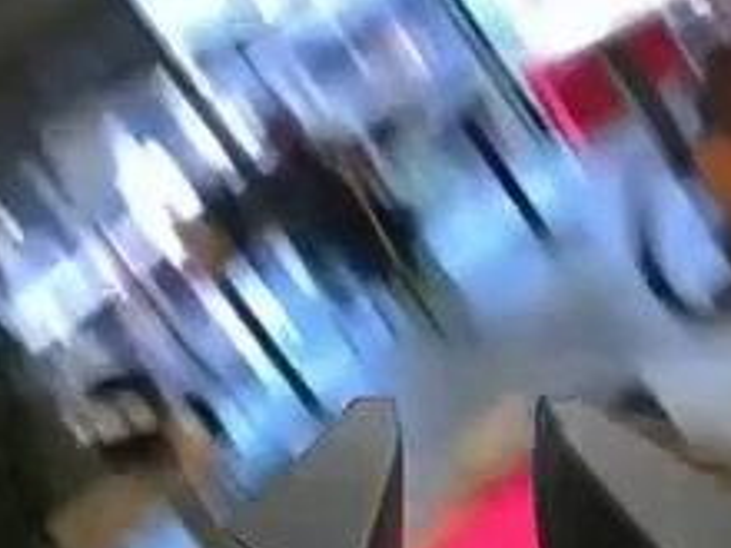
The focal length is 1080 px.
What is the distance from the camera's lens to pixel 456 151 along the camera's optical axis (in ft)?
15.899

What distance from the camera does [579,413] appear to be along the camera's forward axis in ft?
0.324

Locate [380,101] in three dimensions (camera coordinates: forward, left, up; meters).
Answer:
(4.782, -0.069, 0.761)

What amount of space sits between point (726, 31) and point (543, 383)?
51.02 inches

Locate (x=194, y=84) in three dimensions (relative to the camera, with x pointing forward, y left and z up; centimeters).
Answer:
(458.5, 71.6, 79.8)

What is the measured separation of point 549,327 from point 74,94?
2.132m

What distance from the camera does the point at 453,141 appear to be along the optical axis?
484.2cm

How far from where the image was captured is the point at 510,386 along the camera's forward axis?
3713 millimetres

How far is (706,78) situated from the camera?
132.53 inches

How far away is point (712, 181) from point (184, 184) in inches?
87.89

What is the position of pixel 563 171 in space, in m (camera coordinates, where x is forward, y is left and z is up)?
(4.833, -0.886, 0.461)

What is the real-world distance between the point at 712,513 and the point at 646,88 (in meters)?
4.085

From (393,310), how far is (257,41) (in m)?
1.328

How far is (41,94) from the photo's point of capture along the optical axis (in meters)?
4.415

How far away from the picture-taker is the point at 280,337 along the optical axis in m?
4.792

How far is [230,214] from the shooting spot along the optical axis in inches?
184.41

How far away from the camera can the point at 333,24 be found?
4708 mm

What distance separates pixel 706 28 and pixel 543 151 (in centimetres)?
127.1
